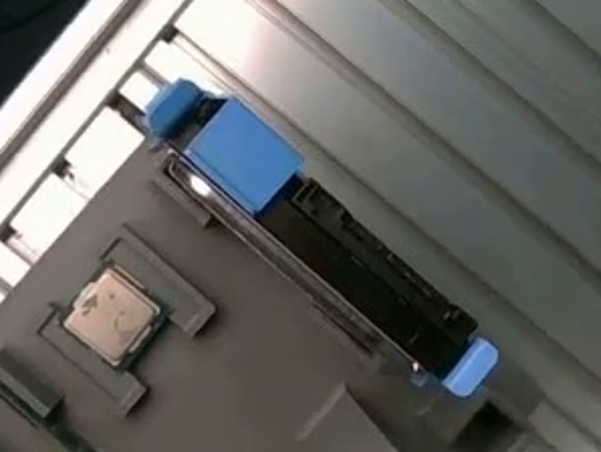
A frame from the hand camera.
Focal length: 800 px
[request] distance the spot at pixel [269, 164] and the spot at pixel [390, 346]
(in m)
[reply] 0.061
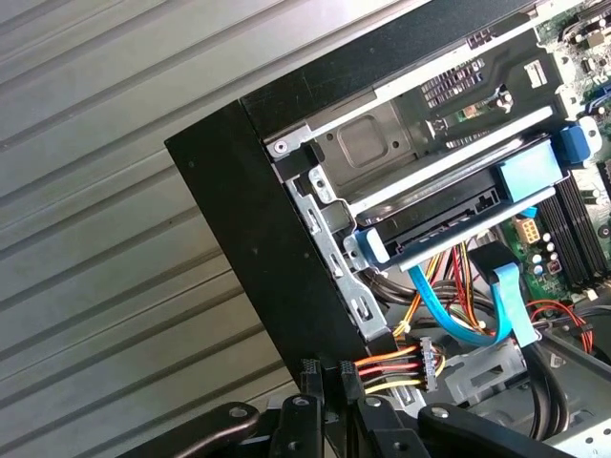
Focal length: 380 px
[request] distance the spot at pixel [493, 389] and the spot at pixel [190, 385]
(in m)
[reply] 0.288
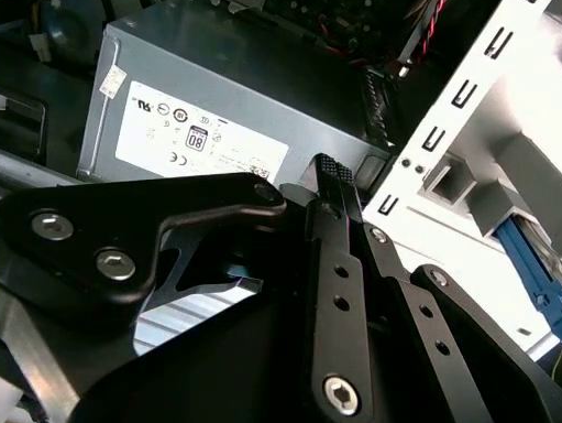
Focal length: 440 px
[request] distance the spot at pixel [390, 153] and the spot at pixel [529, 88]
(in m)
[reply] 0.201
